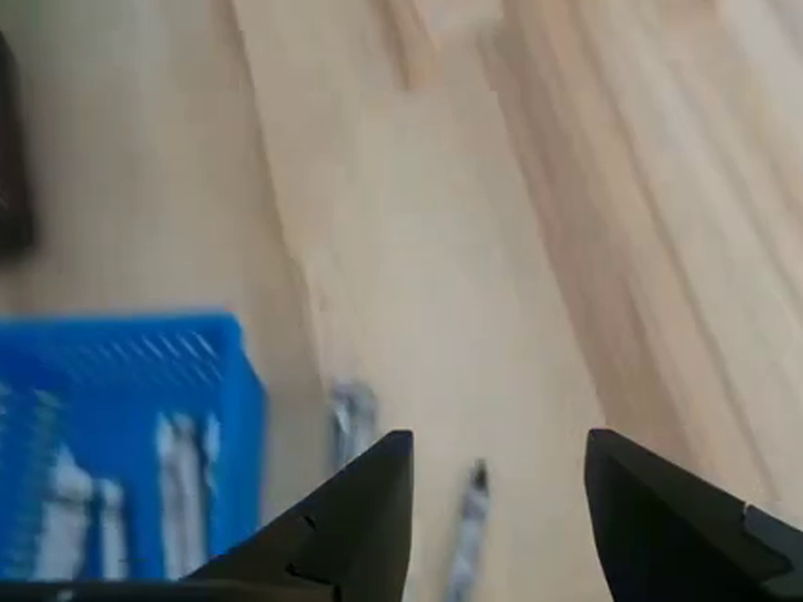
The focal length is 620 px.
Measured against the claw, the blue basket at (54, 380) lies left.
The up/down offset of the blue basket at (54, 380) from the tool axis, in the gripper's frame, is 0.05 m down.
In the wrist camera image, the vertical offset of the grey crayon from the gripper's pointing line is 0.09 m down.
